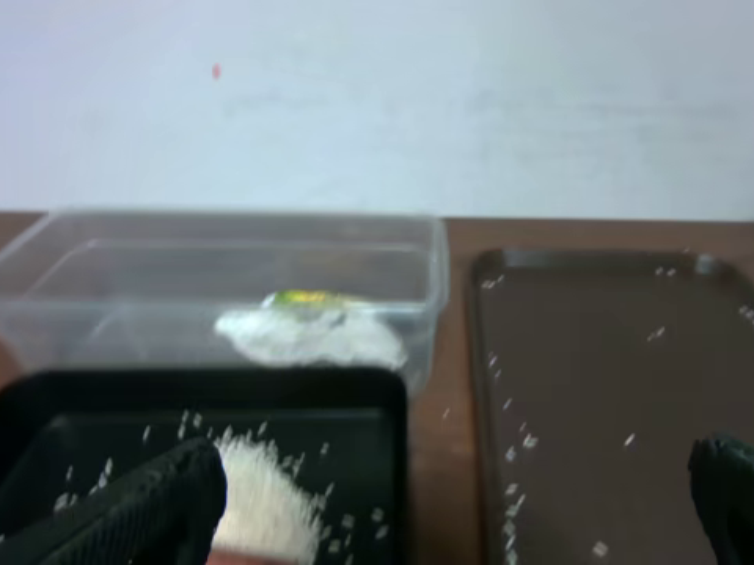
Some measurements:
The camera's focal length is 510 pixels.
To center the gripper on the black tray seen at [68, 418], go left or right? Pretty sure it's left.
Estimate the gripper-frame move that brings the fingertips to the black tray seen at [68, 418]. It's 276 mm left, 173 mm down and 210 mm forward in the gripper's frame.
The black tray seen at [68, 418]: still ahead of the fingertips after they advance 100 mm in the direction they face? Yes
